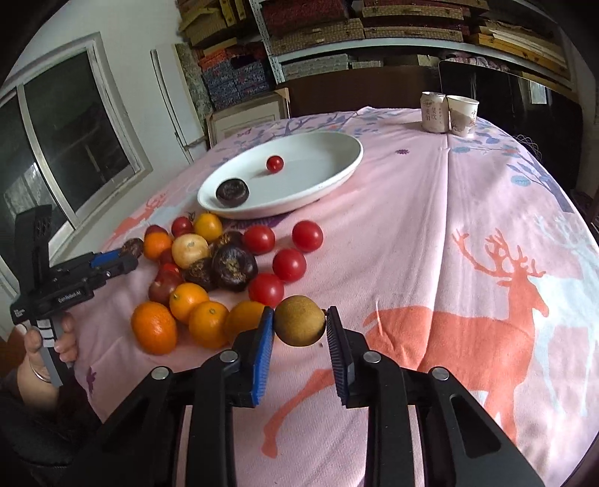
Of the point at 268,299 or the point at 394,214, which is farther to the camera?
the point at 394,214

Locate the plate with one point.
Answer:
(330,176)

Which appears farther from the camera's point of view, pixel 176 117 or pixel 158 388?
pixel 176 117

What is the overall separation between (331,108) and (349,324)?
1.311 m

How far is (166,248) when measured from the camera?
0.256 meters

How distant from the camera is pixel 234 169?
397 mm

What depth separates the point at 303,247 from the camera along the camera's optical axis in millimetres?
213

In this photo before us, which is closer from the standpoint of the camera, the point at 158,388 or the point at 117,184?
the point at 158,388

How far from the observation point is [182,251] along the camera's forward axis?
22.7 centimetres

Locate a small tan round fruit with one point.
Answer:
(299, 320)

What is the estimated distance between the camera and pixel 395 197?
9.90 inches

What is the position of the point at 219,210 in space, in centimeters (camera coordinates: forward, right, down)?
(25.5, -9.6, -5.2)

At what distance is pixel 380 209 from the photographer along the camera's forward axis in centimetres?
24.2

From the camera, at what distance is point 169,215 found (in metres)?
0.379

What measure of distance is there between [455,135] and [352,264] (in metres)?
0.415

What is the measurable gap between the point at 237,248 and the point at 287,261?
5.3 cm

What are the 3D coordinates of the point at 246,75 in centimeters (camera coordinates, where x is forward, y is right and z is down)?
(117.8, -36.8, -121.2)

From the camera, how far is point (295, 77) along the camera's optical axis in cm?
108.7

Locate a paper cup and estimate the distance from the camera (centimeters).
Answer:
[464,117], 31.8 centimeters

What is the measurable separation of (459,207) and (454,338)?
157mm
